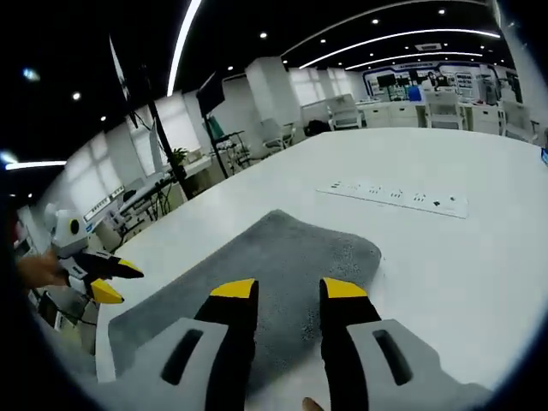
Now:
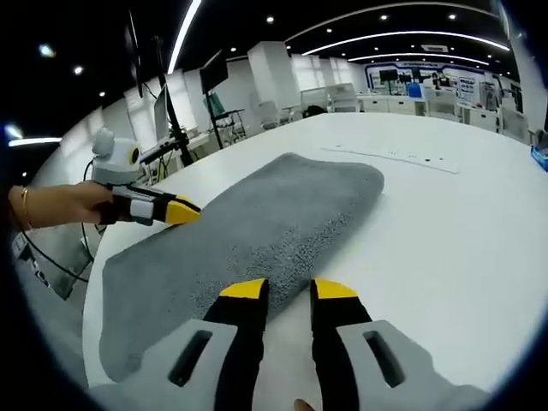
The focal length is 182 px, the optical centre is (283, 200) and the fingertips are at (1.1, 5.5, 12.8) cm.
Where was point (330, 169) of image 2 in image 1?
[320, 237]
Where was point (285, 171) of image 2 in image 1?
[272, 236]
